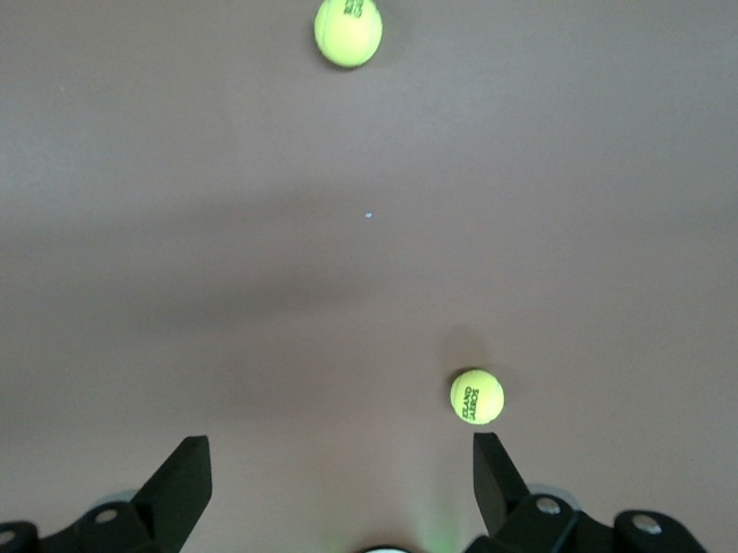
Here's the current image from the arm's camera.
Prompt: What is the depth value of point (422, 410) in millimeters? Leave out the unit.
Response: 628

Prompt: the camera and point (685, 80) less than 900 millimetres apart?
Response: yes

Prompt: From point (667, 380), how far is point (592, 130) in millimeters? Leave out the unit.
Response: 377

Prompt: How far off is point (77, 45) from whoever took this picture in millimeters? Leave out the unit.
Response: 474

